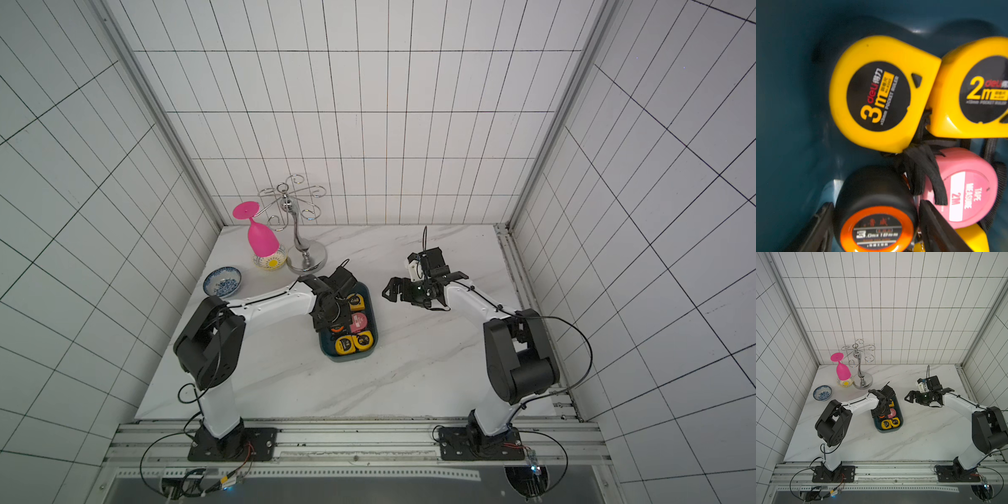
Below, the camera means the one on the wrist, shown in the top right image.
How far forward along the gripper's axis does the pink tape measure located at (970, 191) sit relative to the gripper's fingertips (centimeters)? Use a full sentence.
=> Only counting the approach direction, the pink tape measure located at (970, 191) is forward of the fingertip plane by 0.8 cm.
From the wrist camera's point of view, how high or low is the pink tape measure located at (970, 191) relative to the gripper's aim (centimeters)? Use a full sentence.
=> In the tool frame, the up-or-down offset from the tool line to the pink tape measure located at (970, 191) is 0.3 cm up.
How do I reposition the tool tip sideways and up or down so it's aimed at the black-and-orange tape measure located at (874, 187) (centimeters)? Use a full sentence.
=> Lining up the fingers on the black-and-orange tape measure located at (874, 187) means moving them 0.2 cm right and 2.2 cm up.
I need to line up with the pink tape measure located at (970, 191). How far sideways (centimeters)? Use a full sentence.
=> The off-center distance of the pink tape measure located at (970, 191) from the gripper centerline is 7.1 cm right.
